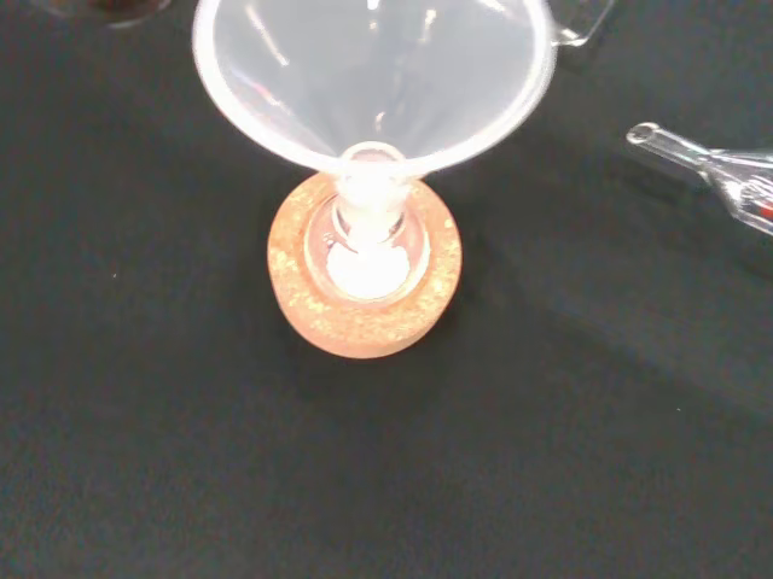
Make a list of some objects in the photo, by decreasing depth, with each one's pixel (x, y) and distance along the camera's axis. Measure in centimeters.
clear glass container: [743, 180], 34.6 cm
white powder: [376, 273], 29.9 cm
clear plastic funnel: [395, 88], 23.5 cm

